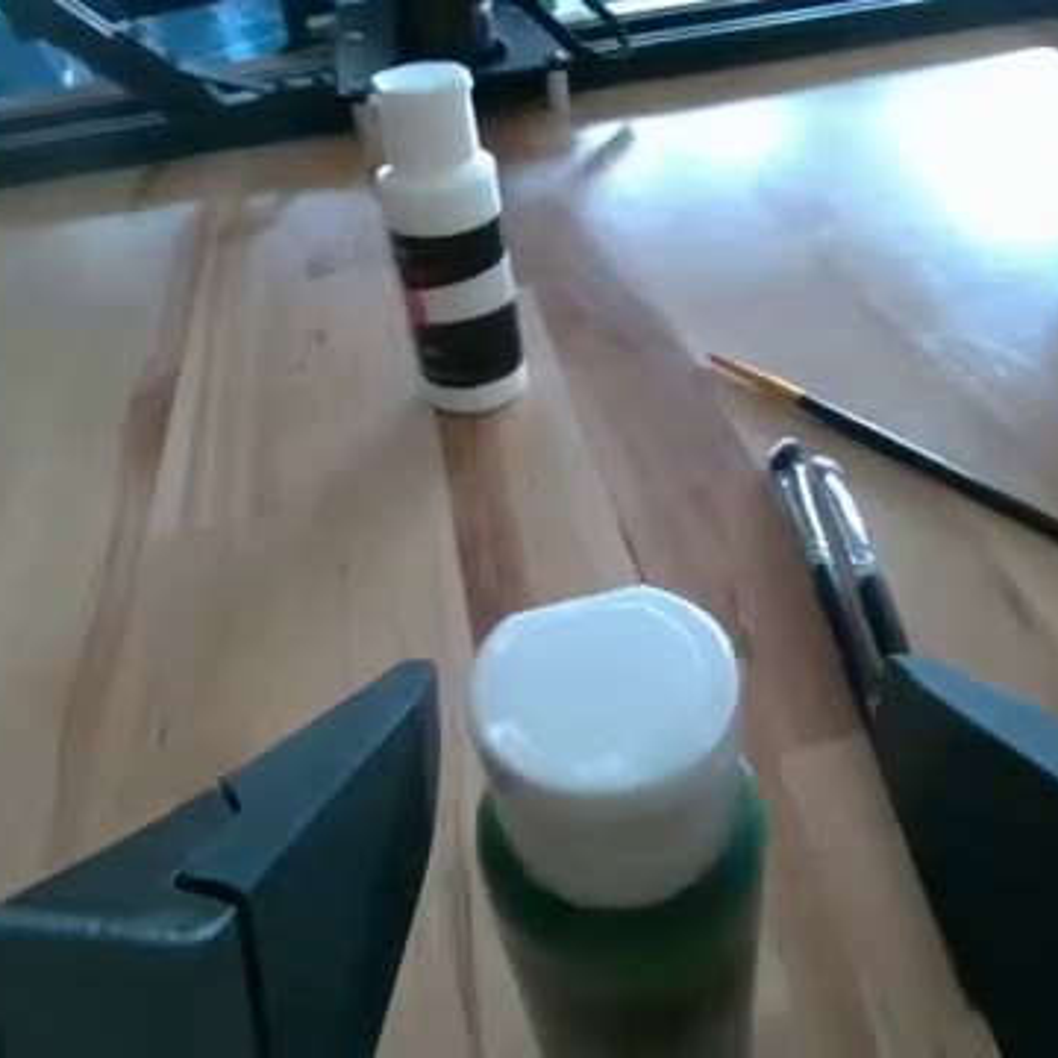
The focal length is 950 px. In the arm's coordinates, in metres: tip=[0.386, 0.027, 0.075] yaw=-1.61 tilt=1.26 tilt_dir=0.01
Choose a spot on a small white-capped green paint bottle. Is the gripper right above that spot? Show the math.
Small white-capped green paint bottle: at (615, 771)
Going straight down, the gripper lands at: (681, 689)
Error right in the picture ~ -0.007 m
Error up in the picture ~ -0.020 m
Picture right, in the arm's axes = (cos(yaw), sin(yaw)) = (cos(-1.61), sin(-1.61)) = (-0.039, -0.999)
Picture up, in the arm's axes = (-sin(yaw), cos(yaw)) = (0.999, -0.039)
Move = error right * picture right + error up * picture up = -0.007 * (-0.039, -0.999) + (-0.020) * (0.999, -0.039) = (-0.020, 0.008) m
Target = tip + move = (0.386, 0.027) + (-0.020, 0.008) = (0.366, 0.035) m
Length of the move = sqrt((-0.020)**2 + 0.008**2) = 0.022 m
Lined up (within 0.02 m)? 0.022 >= 0.02, so no
